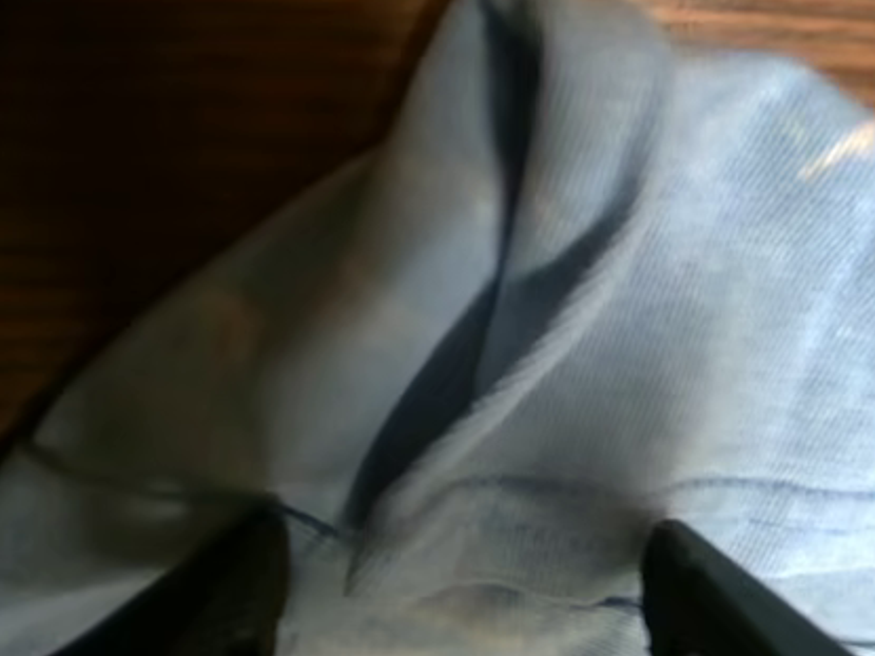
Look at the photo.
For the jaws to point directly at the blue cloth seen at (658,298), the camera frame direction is up.
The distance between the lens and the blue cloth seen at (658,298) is 9 centimetres.
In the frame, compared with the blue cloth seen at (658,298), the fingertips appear lower.
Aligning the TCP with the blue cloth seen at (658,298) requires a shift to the right.
